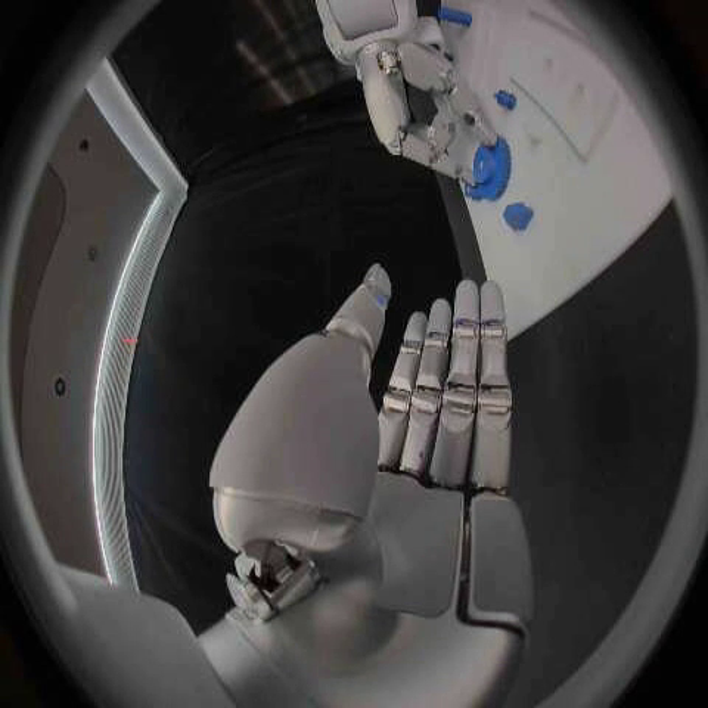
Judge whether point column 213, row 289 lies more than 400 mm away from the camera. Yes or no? Yes
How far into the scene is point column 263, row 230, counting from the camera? About 818 mm
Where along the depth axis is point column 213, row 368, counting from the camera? About 695 mm
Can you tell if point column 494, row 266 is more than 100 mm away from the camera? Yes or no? Yes
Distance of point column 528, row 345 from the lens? About 155 mm
